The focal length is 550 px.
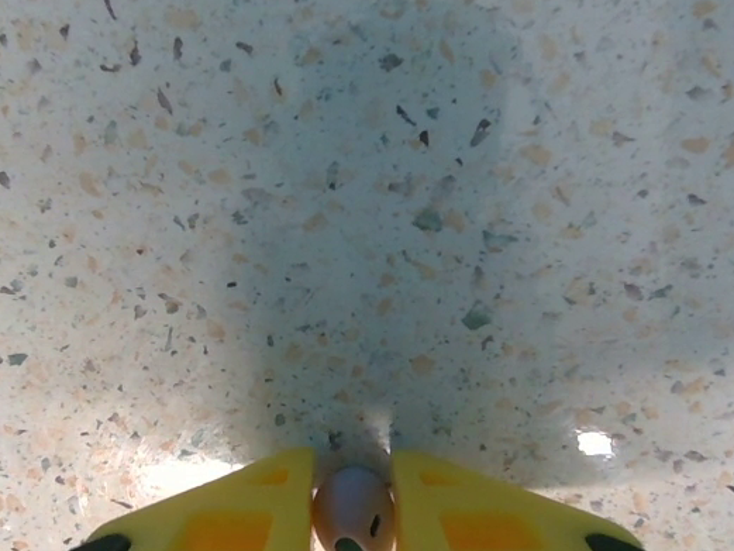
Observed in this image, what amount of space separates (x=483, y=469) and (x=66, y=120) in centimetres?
8.7

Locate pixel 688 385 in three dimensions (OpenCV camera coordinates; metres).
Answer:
(0.050, 0.017, 0.088)

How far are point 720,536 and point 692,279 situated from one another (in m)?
0.047

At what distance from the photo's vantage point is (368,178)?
0.264 ft

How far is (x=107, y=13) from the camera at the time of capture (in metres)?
0.075

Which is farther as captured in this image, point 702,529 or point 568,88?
point 702,529

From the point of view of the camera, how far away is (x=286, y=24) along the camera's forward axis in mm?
75

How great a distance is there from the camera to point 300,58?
0.249 feet

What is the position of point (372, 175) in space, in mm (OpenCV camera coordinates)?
(1, -15, 80)

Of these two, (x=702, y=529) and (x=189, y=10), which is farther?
(x=702, y=529)

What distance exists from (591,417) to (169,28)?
3.43 inches

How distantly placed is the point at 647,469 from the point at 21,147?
112 mm

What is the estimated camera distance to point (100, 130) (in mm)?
80

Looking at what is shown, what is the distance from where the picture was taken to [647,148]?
0.254 feet

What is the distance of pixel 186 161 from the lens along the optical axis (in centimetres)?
8.1

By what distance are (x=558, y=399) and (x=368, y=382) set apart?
0.101 feet

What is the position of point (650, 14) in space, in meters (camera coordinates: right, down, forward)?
(0.037, -0.034, 0.072)

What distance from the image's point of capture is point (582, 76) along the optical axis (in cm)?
7.5

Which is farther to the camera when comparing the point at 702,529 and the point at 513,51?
the point at 702,529

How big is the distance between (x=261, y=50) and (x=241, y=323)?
41mm

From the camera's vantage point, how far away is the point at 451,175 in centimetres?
8.0
